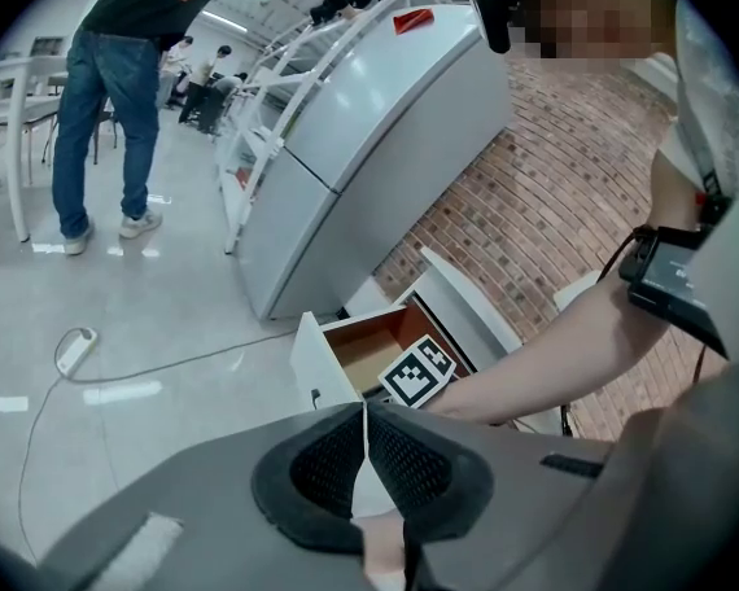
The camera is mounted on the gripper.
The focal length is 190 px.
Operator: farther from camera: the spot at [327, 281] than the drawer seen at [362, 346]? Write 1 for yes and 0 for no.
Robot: 1
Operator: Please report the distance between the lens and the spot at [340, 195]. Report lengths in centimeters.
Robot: 59
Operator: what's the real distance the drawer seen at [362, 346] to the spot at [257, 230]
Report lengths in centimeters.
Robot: 75
